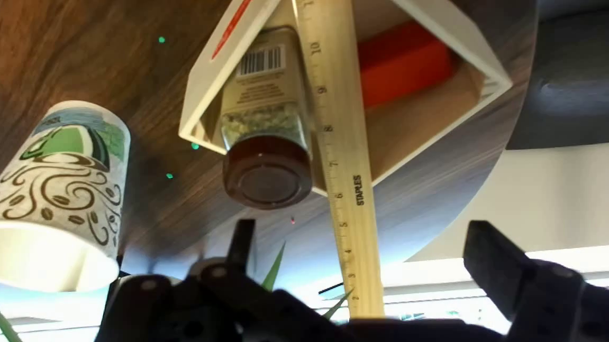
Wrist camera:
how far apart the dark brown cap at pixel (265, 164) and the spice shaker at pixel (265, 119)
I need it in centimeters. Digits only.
2.7
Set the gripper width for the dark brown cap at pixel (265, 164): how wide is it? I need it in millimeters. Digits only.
41
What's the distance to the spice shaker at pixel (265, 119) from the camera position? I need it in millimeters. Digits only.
188
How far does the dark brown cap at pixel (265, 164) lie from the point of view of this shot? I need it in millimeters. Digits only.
174
